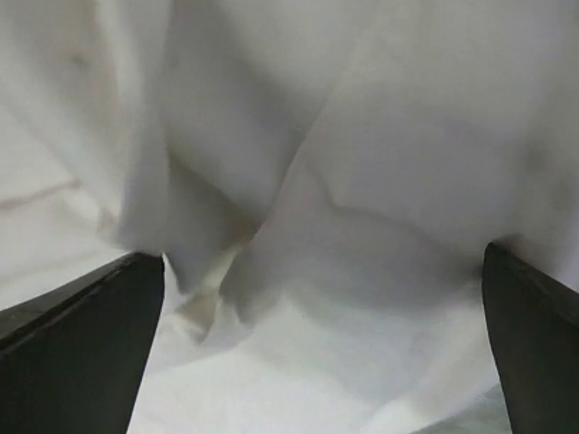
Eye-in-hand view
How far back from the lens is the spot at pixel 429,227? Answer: approx. 141 mm
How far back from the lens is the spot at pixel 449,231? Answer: approx. 141 mm
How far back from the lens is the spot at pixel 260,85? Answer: approx. 135 mm
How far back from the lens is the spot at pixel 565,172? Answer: approx. 122 mm
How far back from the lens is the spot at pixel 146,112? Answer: approx. 142 mm
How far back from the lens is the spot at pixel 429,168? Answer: approx. 132 mm
